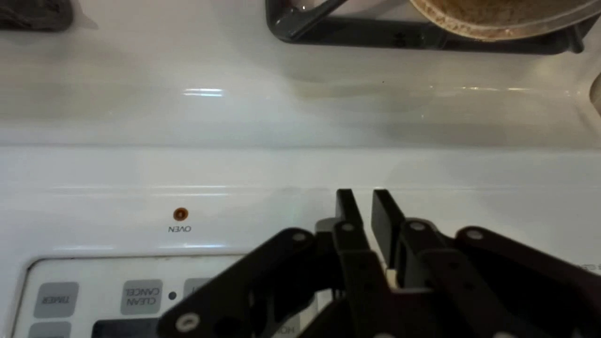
Query: For this image, determine the depth of pixel x=331, y=90.
Result: approximately 303 mm
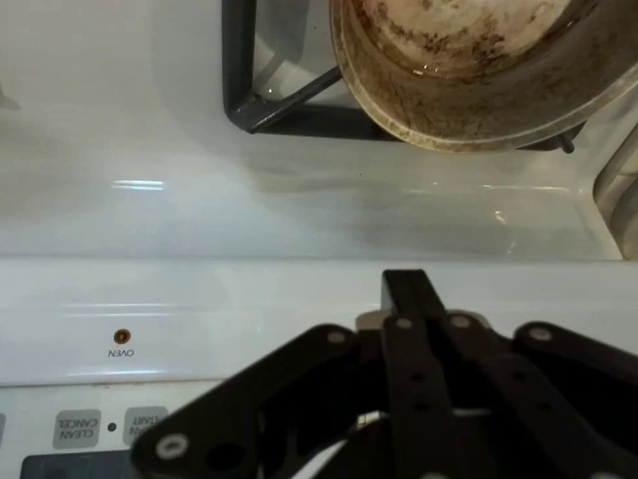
Query: For this image, determine the depth of pixel x=72, y=313.
Result: approximately 239 mm
